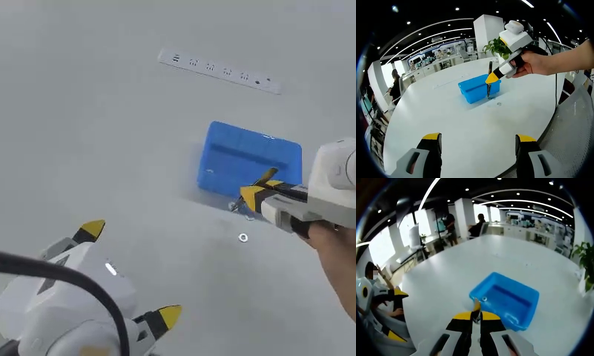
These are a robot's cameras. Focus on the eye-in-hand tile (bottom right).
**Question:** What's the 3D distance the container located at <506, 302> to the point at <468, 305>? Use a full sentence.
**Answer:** The distance of the container located at <506, 302> from the point at <468, 305> is about 4.7 inches.

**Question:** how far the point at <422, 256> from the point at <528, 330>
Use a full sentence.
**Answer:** As the crow flies, the point at <422, 256> to the point at <528, 330> is 88.7 inches.

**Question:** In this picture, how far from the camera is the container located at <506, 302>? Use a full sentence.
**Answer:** Along the camera's viewing axis, the container located at <506, 302> is 8.5 inches out.

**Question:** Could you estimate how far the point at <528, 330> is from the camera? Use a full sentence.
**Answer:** The range from the camera to the point at <528, 330> is 5.2 inches.

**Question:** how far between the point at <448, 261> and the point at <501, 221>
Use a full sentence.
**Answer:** A string stretched from the point at <448, 261> to the point at <501, 221> would measure 226.3 inches.

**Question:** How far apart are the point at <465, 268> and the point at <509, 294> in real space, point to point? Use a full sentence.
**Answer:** The vector from the point at <465, 268> to the point at <509, 294> has a length of 9.7 inches.

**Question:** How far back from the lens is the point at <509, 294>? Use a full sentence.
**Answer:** From the lens, the point at <509, 294> is about 9.3 inches away.

